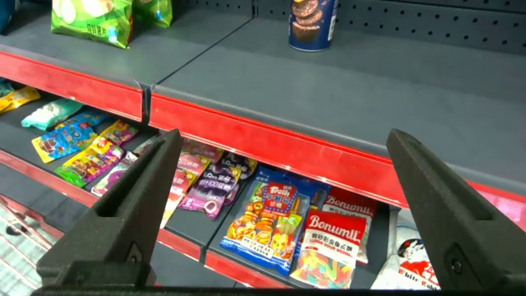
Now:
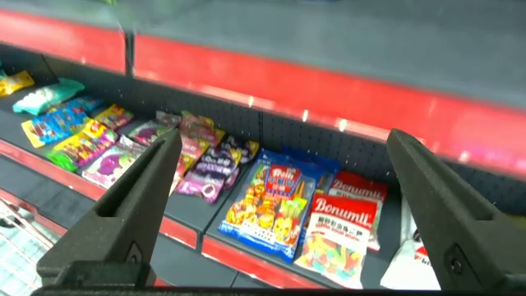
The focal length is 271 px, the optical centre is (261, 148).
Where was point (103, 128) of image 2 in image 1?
[109, 144]
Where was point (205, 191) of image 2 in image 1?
[207, 207]
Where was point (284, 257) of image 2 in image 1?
[281, 271]
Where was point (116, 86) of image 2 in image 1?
hidden
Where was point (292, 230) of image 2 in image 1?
[288, 246]
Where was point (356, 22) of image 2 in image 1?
[342, 79]
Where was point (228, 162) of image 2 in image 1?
[228, 179]
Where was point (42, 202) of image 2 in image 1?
[47, 211]
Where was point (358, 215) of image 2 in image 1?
[349, 231]
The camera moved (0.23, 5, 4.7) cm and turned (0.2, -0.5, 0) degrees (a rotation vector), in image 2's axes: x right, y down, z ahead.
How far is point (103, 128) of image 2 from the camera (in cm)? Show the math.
Same point in image 1: (109, 144)
Lens distortion: small
With the camera's turn undone = (109, 144) rotated by (-0.2, 0.5, 0) degrees = (112, 145)
Disparity in y = 145 − 128 = 17 px
Pixels from centre = 145 − 148 = -3 px
Depth = (focal length × move down − pixels from centre × move ahead) ÷ disparity = (271 × 5 − (-3) × 4.7) ÷ 17 = (1355 − (-14.1)) ÷ 17 = 1369.1 ÷ 17 = 80.5 cm
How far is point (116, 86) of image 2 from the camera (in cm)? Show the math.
Same point in image 1: hidden, so can't triangulate
Depth ≈ 88.3 cm
